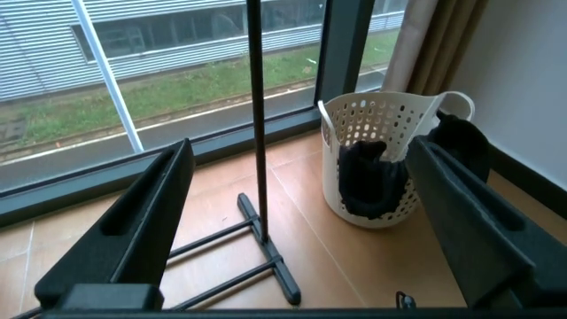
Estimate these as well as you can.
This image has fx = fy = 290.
How far off is pixel [260, 283] from whoever took this picture? Report lengths in millimeters. A rough figure will do. -> 719
Pixel [531, 152] is how far from the camera? Report lengths in millimeters. A rough figure will do. -> 1035
dist pixel [489, 78] to pixel [532, 140]? Report lengths in millimeters. A rough figure will do. -> 274
